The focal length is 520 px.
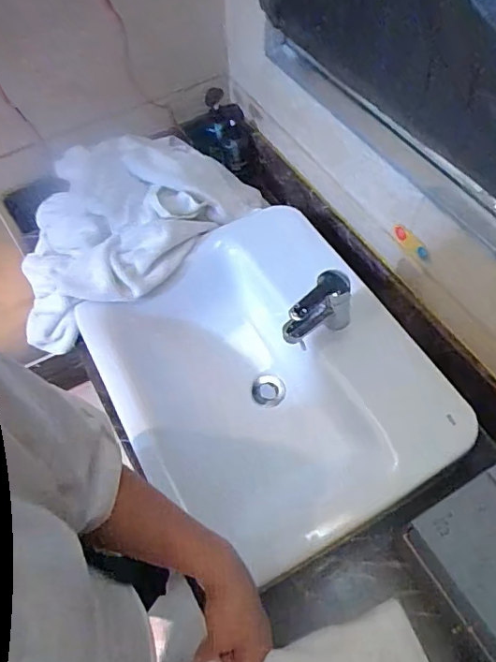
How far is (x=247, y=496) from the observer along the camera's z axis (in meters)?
0.730

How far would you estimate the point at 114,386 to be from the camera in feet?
2.735

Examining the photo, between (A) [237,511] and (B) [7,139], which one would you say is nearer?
(A) [237,511]

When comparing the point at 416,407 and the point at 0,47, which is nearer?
the point at 416,407

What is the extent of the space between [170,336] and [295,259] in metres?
0.258

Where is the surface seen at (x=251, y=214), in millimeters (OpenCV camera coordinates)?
(6, -208, 930)

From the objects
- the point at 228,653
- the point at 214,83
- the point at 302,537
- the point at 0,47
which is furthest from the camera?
the point at 214,83

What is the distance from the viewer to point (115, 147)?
918 mm

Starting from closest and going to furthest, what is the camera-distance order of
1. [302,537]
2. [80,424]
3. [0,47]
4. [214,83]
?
[80,424] → [302,537] → [0,47] → [214,83]

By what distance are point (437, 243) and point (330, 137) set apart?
0.252 metres

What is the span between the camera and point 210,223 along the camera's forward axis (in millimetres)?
915

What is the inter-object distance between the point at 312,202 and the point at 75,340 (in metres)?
0.496

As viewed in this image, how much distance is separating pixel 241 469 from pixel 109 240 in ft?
1.398

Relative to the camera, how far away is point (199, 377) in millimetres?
880

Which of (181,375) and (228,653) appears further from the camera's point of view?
(181,375)

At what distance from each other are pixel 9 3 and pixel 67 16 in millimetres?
82

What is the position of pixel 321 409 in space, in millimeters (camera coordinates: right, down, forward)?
(120, 129, 852)

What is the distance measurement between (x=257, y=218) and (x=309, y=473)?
0.447 metres

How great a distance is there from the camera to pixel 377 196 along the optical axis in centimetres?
79.7

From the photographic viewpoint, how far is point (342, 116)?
2.555ft

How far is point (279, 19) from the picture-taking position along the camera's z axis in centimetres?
76.4

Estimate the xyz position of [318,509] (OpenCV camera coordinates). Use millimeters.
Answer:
(95, 242, 703)

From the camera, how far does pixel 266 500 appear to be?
0.727 meters
